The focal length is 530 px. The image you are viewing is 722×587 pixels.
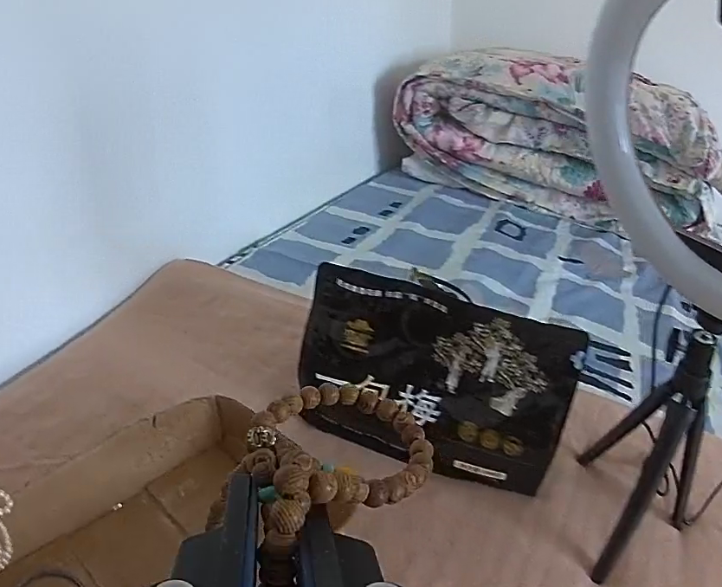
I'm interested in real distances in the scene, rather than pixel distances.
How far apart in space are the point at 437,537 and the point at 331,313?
20.6cm

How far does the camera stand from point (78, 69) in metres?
0.477

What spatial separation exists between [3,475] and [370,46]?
3.334ft

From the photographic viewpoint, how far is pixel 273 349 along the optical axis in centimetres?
57.6

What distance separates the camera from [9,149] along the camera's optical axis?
1.422 ft

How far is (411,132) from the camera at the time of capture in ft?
3.667

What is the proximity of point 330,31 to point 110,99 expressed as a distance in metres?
0.502

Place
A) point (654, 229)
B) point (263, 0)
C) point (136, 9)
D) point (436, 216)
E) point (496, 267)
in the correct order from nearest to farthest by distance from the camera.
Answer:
point (654, 229) < point (136, 9) < point (263, 0) < point (496, 267) < point (436, 216)

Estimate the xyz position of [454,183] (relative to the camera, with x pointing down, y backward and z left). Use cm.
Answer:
(-24.2, -114.5, -21.0)

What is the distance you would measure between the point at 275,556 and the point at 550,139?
3.569 feet

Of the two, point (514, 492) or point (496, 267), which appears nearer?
point (514, 492)

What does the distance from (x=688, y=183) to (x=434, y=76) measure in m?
0.563

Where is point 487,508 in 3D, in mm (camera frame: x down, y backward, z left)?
(177, -417, -113)

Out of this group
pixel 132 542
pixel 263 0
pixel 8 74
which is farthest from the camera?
pixel 263 0

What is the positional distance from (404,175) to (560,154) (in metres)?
0.363

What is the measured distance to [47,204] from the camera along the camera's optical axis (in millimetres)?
495

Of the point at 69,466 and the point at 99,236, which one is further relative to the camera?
the point at 99,236

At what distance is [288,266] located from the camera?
781 mm

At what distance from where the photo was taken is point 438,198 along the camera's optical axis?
3.590ft

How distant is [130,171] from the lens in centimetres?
59.0

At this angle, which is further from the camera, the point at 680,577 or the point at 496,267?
the point at 496,267

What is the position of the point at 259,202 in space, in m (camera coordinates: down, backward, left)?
(-0.151, -0.851, 0.162)

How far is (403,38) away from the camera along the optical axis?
117.2cm
